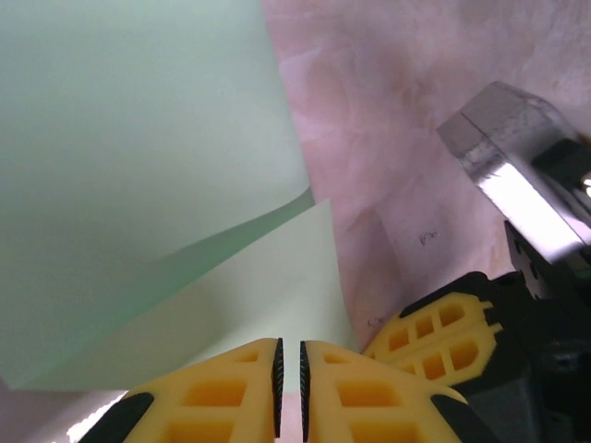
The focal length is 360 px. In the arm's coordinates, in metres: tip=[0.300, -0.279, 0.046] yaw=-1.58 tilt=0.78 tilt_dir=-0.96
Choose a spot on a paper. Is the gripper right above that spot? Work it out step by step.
Paper: pixel (149, 140)
Where the gripper would land: (233, 327)
Error right in the picture ≈ -0.028 m
Error up in the picture ≈ 0.056 m
Picture right, in the arm's axes = (cos(yaw), sin(yaw)) = (cos(-1.58), sin(-1.58)) = (-0.009, -1.000)
Picture up, in the arm's axes = (-sin(yaw), cos(yaw)) = (1.000, -0.009)
Move = error right · picture right + error up · picture up = -0.028 · (-0.009, -1.000) + 0.056 · (1.000, -0.009) = (0.056, 0.027) m
New position = tip + move = (0.300, -0.279) + (0.056, 0.027) = (0.356, -0.252) m
Distance to move = √(0.056² + 0.027²) = 0.062 m
Lined up (within 0.02 m)? 0.062 ≥ 0.02, so no
